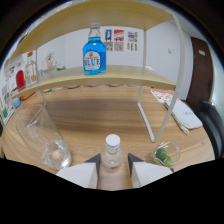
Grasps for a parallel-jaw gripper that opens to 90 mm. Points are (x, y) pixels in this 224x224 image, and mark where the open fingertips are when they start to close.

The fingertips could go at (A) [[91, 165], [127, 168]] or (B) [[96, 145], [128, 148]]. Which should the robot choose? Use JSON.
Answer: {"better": "B", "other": "misses"}

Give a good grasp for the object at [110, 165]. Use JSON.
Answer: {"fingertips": [[97, 153], [127, 148]]}

